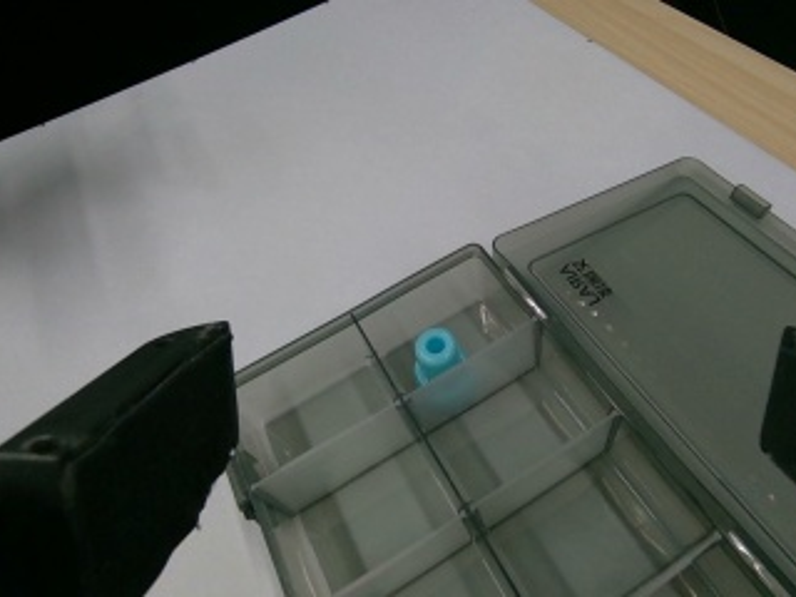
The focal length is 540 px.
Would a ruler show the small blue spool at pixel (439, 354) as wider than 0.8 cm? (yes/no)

yes

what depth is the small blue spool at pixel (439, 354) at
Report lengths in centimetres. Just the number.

22.1

